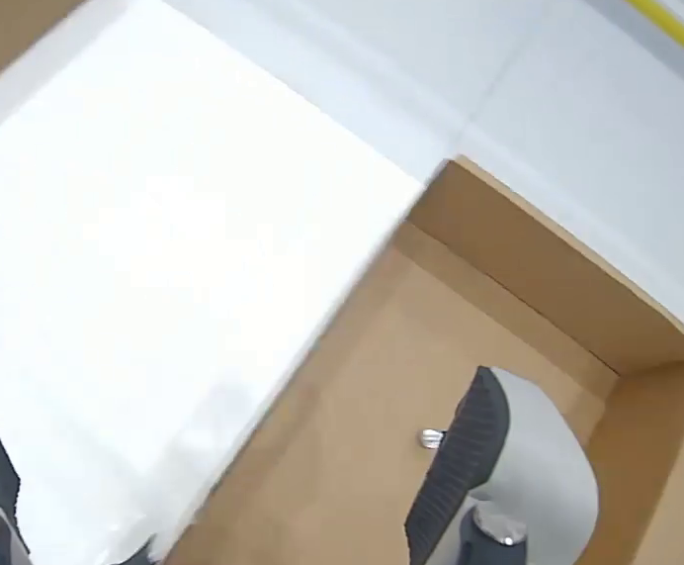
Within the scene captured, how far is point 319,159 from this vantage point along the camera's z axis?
0.386 meters

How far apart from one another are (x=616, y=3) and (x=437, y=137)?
844 millimetres

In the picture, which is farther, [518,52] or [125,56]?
[518,52]

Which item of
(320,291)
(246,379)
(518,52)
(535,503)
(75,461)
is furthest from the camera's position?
(518,52)

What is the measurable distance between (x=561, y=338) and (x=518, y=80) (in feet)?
3.885

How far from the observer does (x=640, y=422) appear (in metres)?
0.342

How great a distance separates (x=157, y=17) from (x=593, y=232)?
1163 mm

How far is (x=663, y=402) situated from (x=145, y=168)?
0.388 m

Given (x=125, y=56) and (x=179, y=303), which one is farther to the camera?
(x=125, y=56)

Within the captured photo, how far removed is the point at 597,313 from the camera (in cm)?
36.0

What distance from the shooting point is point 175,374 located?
293mm

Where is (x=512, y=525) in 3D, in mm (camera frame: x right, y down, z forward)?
(28, 41, 80)

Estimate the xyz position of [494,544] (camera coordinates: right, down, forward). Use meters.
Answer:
(0.024, 0.042, 0.076)

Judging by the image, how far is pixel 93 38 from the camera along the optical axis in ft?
1.188

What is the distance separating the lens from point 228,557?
260 millimetres

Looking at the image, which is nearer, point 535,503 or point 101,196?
point 535,503

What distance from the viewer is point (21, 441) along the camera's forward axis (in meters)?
0.246

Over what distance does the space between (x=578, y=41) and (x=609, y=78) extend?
13.6 centimetres

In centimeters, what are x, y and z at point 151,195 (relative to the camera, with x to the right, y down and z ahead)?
(-13.8, -6.1, 33.2)

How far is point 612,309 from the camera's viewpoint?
35.2 centimetres

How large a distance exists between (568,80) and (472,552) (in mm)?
1594

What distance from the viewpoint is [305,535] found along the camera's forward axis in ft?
0.915

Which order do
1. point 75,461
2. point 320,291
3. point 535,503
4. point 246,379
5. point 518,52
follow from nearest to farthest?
point 535,503, point 75,461, point 246,379, point 320,291, point 518,52
